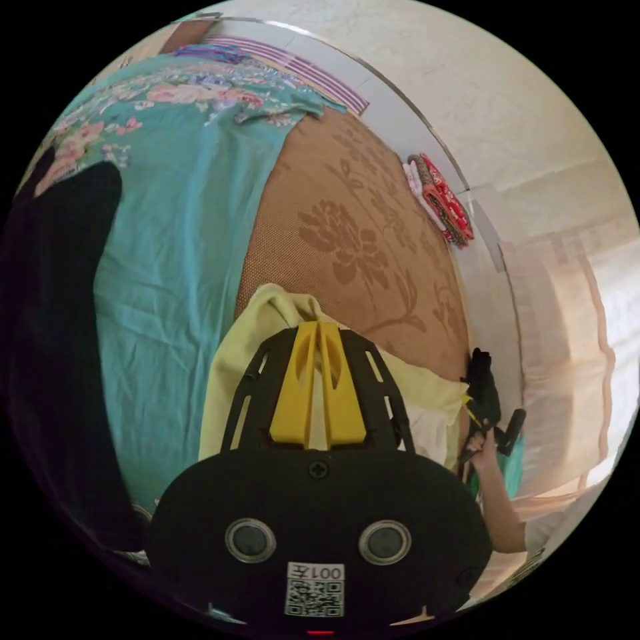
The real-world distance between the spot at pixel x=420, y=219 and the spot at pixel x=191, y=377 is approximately 82.2 cm.
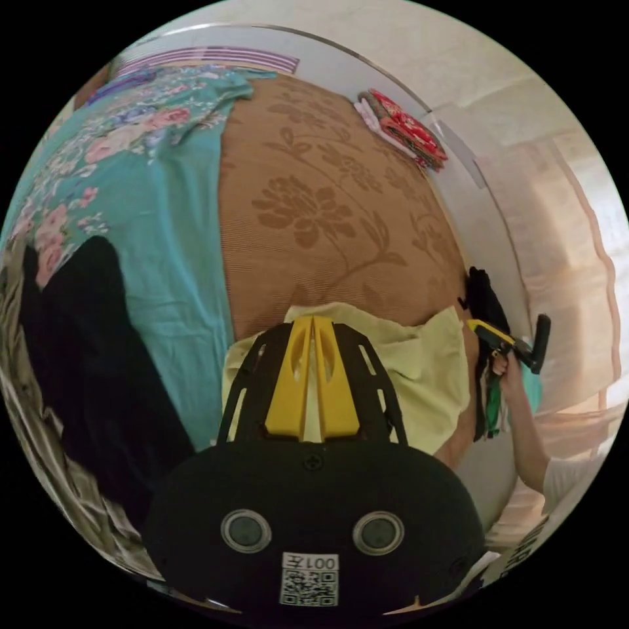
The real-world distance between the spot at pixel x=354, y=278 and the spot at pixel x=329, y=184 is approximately 21.3 cm.
